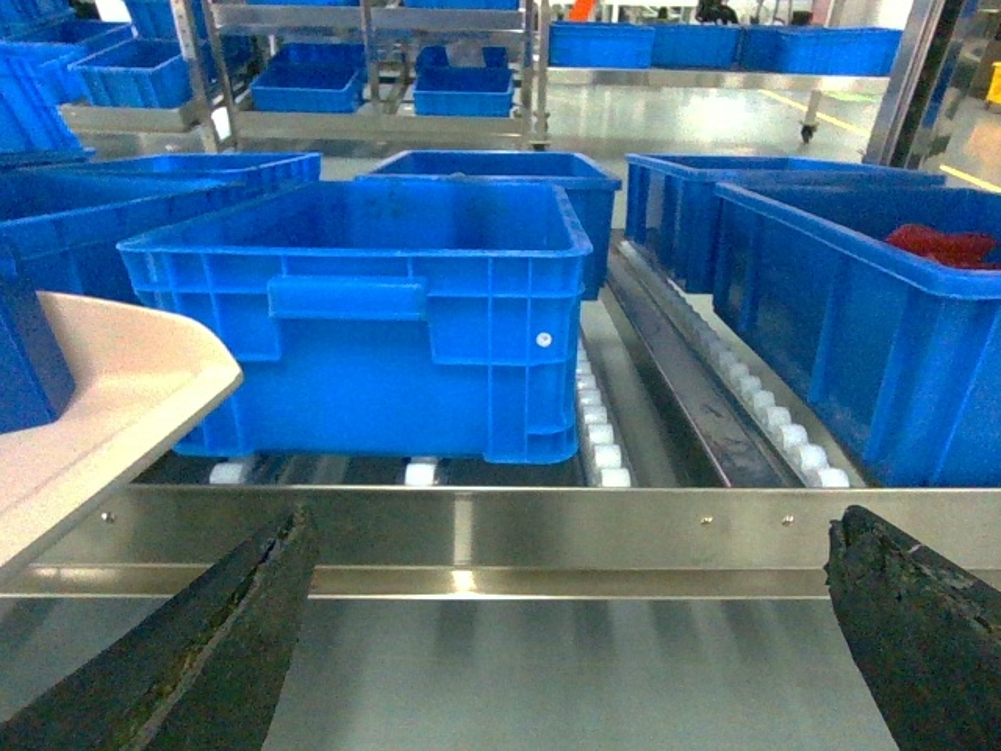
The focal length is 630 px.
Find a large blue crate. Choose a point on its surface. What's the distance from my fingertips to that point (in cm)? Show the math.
Where the fingertips would meet: pixel (568, 531), depth: about 10.1 cm
Large blue crate: pixel (398, 316), depth: about 40.4 cm
Ahead = object depth - fingertip depth = 40.4 - 10.1 = 30.3 cm
Right of the fingertips: about -8.3 cm
Down from the fingertips: about -7.0 cm
Distance = sqrt(ahead^2 + right^2 + down^2) = sqrt(30.3^2 + (-8.3)^2 + (-7.0)^2) = 32.2 cm
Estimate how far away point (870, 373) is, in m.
0.478
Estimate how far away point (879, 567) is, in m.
0.087
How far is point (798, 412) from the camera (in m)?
0.629
